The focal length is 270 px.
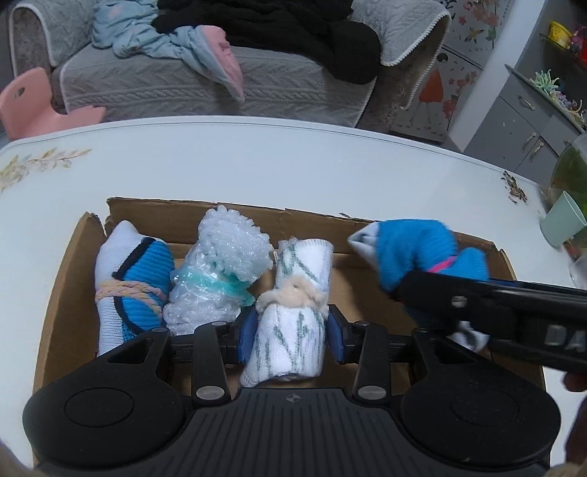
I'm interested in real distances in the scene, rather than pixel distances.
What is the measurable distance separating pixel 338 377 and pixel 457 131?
159.1 cm

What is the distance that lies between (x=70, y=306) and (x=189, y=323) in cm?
7.0

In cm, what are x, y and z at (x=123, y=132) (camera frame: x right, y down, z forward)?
(-19.4, -13.3, 25.0)

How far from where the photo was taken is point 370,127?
1.04 m

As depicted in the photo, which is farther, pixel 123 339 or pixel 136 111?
pixel 136 111

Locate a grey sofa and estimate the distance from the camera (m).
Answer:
(206, 84), 0.738 m

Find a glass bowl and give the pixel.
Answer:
[572,173]

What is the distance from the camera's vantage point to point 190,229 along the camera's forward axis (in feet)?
0.55

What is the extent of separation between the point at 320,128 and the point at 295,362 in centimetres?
28.2

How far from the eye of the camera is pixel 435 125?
1245mm

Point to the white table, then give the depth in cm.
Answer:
[257,165], 25.3 cm

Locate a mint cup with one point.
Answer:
(563, 224)

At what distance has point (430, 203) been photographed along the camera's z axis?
0.923 ft

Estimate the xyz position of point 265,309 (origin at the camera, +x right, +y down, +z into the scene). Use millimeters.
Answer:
(-14, 30, 135)

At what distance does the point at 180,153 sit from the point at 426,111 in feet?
4.47

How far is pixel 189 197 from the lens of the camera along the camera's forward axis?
0.22 meters

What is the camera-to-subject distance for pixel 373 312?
184 millimetres

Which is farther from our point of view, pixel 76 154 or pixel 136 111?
pixel 136 111

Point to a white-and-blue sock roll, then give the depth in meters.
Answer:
[128,286], 0.119 meters

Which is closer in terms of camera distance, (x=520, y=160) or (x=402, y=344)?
(x=402, y=344)

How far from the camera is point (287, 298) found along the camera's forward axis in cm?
13.2

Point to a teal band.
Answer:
(216,282)

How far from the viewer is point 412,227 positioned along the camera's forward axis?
5.58 inches
